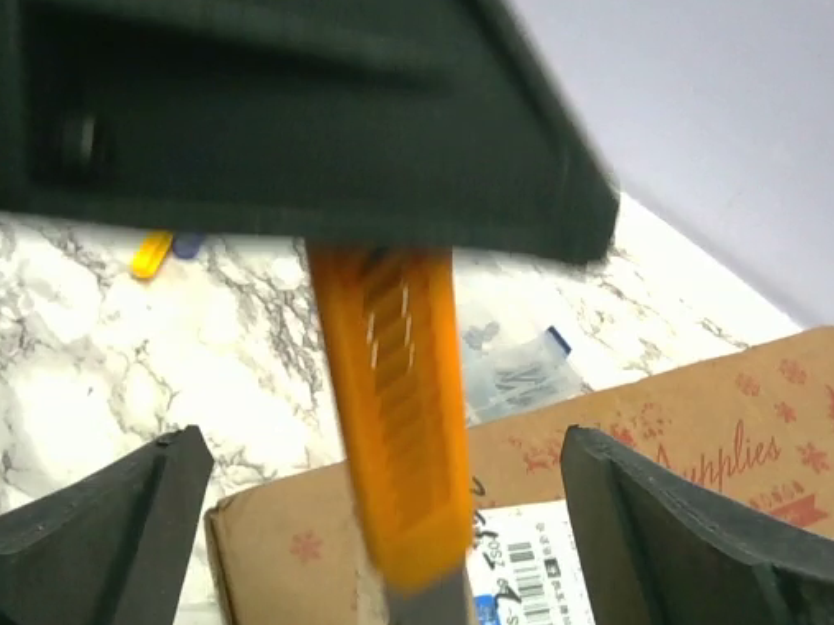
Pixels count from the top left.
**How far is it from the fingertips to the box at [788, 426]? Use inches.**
12.7

